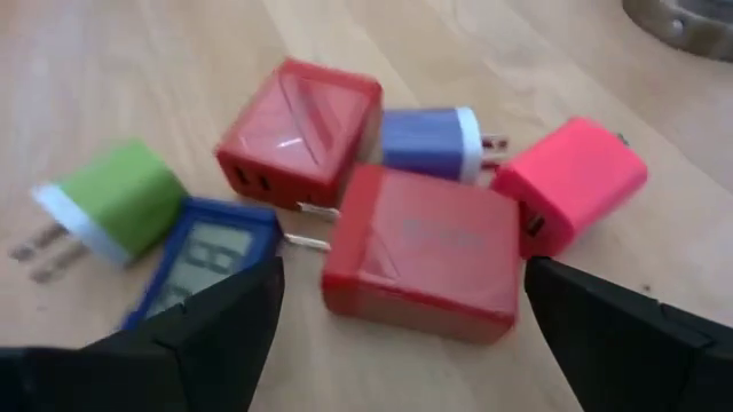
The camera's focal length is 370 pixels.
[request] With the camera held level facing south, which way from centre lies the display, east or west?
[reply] east
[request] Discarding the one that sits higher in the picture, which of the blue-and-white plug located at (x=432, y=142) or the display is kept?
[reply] the display
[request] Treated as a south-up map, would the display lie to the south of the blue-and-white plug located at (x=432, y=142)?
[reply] no
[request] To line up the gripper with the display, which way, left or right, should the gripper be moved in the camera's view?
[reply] left
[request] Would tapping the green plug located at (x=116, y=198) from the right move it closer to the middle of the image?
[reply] no
